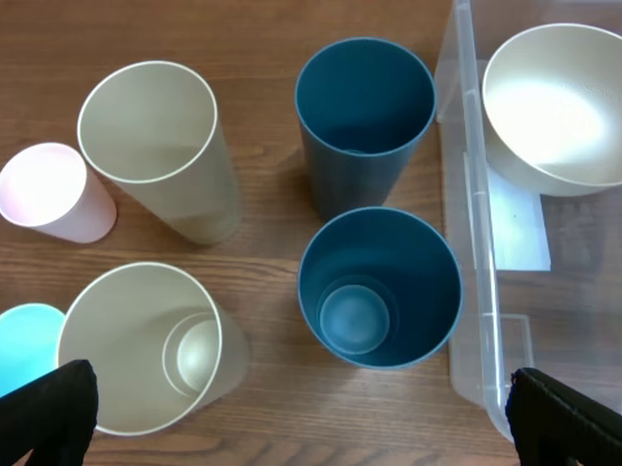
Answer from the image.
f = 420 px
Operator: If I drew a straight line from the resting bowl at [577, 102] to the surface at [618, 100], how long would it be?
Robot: Somewhere around 3.6 centimetres.
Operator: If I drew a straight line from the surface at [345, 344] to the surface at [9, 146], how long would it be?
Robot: Somewhere around 41.7 centimetres.
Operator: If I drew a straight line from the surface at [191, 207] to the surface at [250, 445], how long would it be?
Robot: Somewhere around 20.9 centimetres.
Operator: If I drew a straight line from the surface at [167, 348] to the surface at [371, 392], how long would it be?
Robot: Somewhere around 18.5 centimetres.
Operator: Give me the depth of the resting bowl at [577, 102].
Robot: 43.4 centimetres or so.
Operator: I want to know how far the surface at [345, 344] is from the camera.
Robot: The camera is 37.4 centimetres from the surface at [345, 344].
